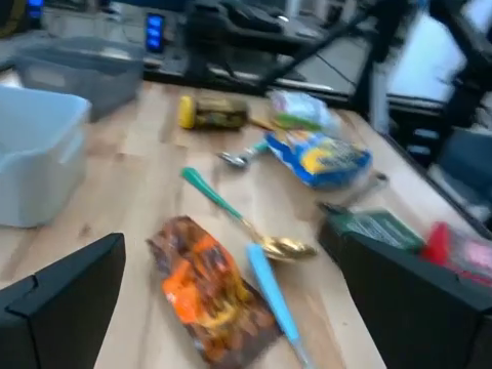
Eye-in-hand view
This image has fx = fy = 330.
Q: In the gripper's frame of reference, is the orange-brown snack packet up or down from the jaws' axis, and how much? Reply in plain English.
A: In the end effector frame, the vertical misalignment between the approach axis and the orange-brown snack packet is 10.0 cm down.
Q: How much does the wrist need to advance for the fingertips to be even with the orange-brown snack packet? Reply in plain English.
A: Counting only the direction the gripper points, the orange-brown snack packet is ahead of the jaw tips by 11.3 cm.
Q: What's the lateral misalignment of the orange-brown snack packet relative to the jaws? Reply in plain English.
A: Lining my fingers up with the orange-brown snack packet takes a sideways move of 0.5 cm left.
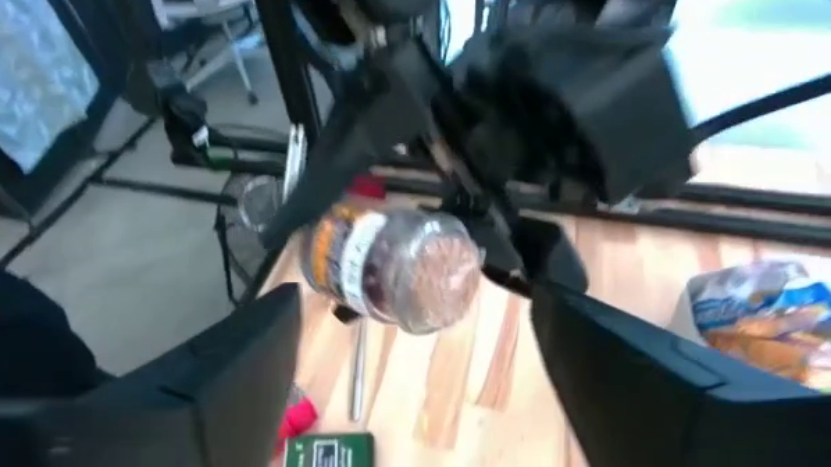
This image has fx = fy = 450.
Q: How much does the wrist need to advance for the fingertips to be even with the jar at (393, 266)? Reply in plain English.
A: Counting only the direction the gripper points, the jar at (393, 266) is ahead of the jaw tips by 2.9 cm.
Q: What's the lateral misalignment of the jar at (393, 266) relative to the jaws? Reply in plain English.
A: Lining my fingers up with the jar at (393, 266) takes a sideways move of 0.8 cm left.
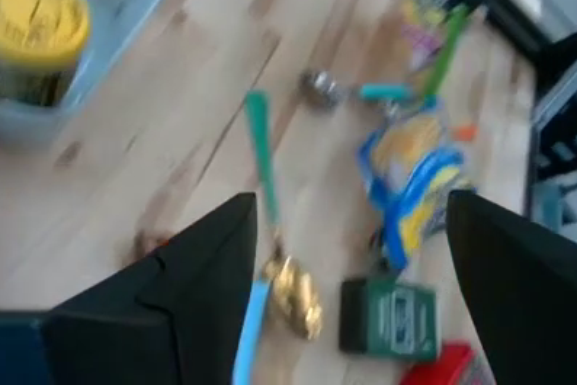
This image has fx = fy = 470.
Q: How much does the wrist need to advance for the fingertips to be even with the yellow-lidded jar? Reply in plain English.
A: Counting only the direction the gripper points, the yellow-lidded jar is ahead of the jaw tips by 11.7 cm.
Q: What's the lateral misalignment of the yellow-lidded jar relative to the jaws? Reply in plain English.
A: Lining my fingers up with the yellow-lidded jar takes a sideways move of 13.9 cm left.
